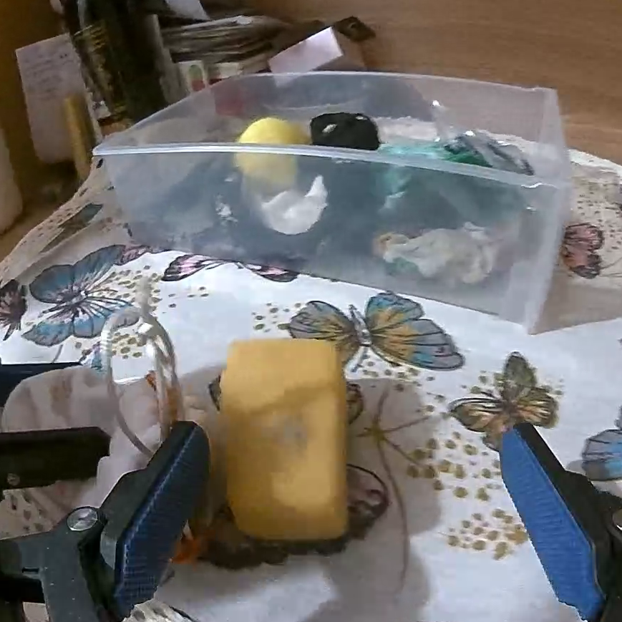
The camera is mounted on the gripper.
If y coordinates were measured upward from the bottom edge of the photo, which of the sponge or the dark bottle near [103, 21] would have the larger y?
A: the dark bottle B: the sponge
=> A
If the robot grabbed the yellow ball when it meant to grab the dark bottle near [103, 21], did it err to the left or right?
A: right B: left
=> A
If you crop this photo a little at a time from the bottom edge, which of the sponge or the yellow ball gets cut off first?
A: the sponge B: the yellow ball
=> A
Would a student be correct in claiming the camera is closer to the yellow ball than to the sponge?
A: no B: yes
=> A
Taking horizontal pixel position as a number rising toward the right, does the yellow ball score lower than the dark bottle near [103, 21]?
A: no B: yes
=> A
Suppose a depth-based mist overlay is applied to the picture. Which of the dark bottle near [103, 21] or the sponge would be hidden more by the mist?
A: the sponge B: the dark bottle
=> B
